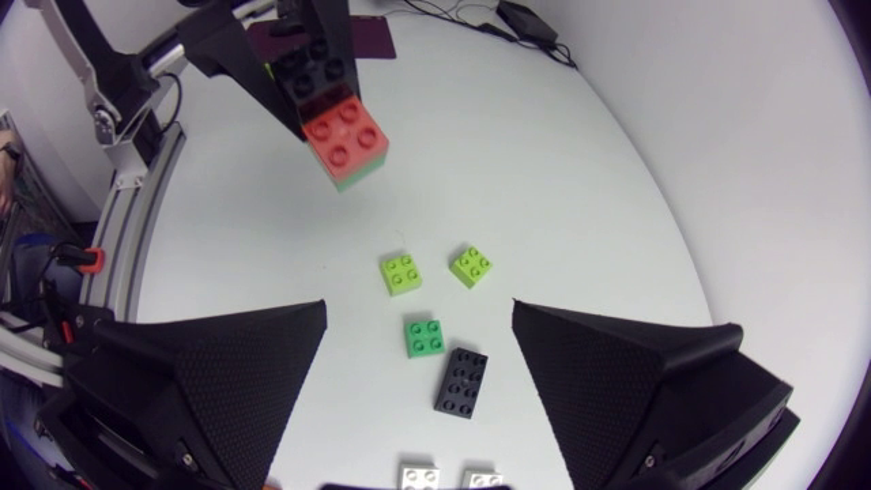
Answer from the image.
Along the viewing direction, how far away is the small green brick near [425, 342] in m?

About 0.266 m

width of the small green brick near [425, 342] in m?

About 0.032 m

